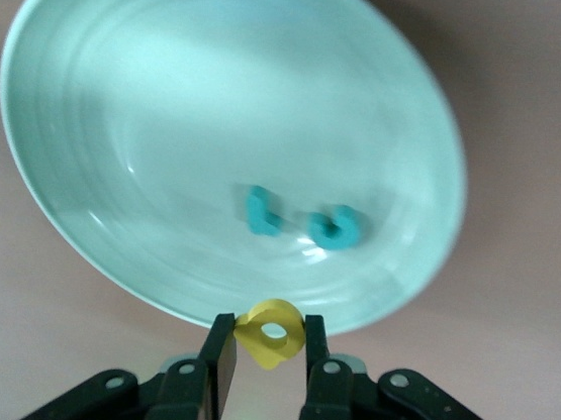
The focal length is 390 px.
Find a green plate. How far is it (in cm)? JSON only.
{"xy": [88, 244], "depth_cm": 21.4}
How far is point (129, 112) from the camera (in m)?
0.182
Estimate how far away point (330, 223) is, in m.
0.194
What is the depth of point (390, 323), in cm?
24.0
